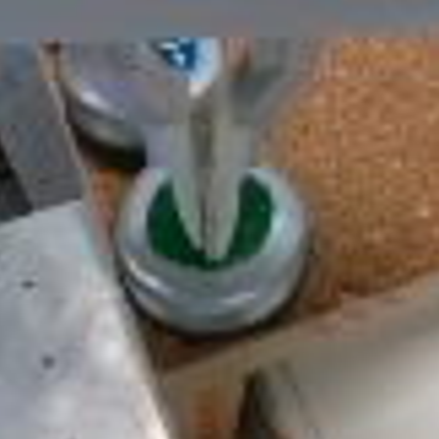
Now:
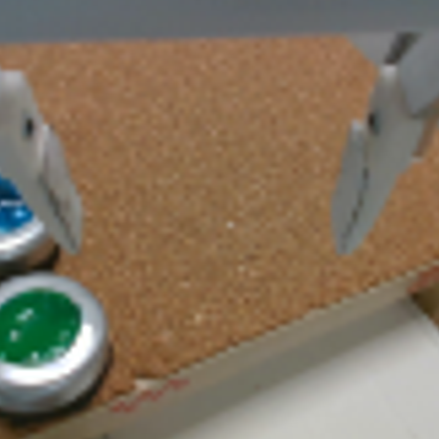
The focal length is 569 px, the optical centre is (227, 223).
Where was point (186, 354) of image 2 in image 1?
[409, 262]
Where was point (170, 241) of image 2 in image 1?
[374, 106]
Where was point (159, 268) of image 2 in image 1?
[362, 143]
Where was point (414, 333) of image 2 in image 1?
out of view
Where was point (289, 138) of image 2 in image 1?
out of view
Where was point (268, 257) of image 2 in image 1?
out of view
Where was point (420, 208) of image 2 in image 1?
out of view
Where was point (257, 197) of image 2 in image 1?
out of view
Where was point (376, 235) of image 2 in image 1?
out of view
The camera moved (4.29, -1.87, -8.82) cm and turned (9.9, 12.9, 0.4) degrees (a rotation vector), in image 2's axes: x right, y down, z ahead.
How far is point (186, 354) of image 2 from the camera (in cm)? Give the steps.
Match in image 1: (409, 262)
Lens distortion: small
Without the rotation = (409, 262) rotated by (-9.9, -12.9, -0.4) degrees = (278, 358)
Shift in x = 278 - 186 = 92 px
Pixels from centre = 278 - 227 = 51 px
Depth = (focal length * move right - pixels from centre * move ahead) / shift = (569 * 4.29 - 51 * (-8.82)) / 92 = (2441.01 - (-449.82)) / 92 = 2890.83 / 92 = 31.4 cm
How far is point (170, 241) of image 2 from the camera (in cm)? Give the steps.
Match in image 1: (374, 106)
Lens distortion: small
Without the rotation = (374, 106) rotated by (-9.9, -12.9, -0.4) degrees = (240, 208)
Shift in x = 240 - 170 = 70 px
Pixels from centre = 240 - 227 = 13 px
Depth = (focal length * move right - pixels from centre * move ahead) / shift = (569 * 4.29 - 13 * (-8.82)) / 70 = (2441.01 - (-114.66)) / 70 = 2555.67 / 70 = 36.5 cm
